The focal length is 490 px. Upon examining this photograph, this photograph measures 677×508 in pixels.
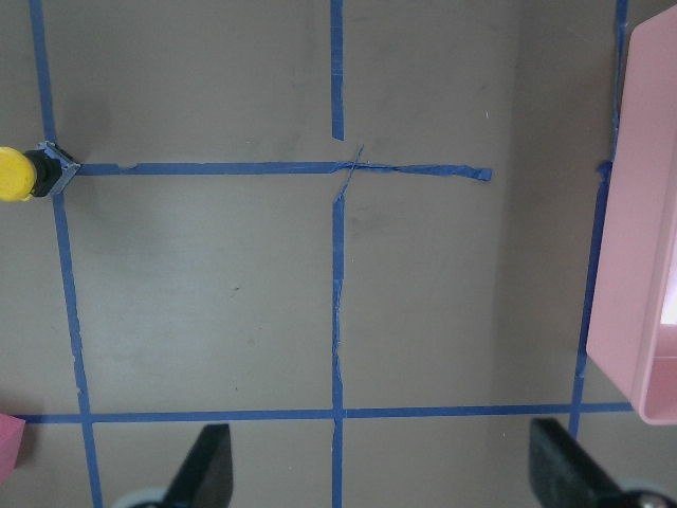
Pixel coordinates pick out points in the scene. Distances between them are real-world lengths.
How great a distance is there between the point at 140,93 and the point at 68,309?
205 mm

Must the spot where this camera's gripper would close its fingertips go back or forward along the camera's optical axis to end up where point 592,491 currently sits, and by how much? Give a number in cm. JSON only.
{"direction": "back", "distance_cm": 5.1}

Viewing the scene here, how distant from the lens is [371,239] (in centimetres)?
44.0

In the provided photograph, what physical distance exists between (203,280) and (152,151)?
4.72 inches

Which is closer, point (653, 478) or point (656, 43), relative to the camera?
point (656, 43)

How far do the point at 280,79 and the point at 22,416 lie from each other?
1.309 ft

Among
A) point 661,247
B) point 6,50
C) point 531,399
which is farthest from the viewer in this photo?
point 531,399

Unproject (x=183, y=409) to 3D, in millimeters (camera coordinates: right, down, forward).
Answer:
(-150, 147, 472)

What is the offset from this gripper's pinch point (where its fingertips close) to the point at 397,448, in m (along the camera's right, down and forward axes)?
(0.045, 0.133, 0.328)

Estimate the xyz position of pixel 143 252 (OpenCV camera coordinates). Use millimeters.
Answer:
(-175, -3, 437)

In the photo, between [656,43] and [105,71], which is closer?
[656,43]

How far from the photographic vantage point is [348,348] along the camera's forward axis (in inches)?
18.22

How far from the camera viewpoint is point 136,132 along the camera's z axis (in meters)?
0.413

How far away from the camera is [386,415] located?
47.9 cm

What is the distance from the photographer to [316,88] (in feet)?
1.344

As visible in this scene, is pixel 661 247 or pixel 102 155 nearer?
pixel 661 247

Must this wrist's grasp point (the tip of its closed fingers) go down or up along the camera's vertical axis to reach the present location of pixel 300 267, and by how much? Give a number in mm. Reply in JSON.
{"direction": "up", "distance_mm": 48}

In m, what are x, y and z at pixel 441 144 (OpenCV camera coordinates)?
(0.088, -0.096, 0.423)

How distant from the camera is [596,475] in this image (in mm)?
112

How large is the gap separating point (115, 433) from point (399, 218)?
342mm

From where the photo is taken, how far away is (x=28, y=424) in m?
0.471

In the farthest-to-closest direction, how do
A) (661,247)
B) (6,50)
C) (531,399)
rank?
(531,399)
(6,50)
(661,247)

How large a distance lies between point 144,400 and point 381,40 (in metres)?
0.390

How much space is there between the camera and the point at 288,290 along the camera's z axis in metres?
0.448

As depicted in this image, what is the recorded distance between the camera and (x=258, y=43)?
400mm

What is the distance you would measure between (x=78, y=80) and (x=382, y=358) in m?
0.357

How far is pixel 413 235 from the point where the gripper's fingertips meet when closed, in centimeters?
29.5
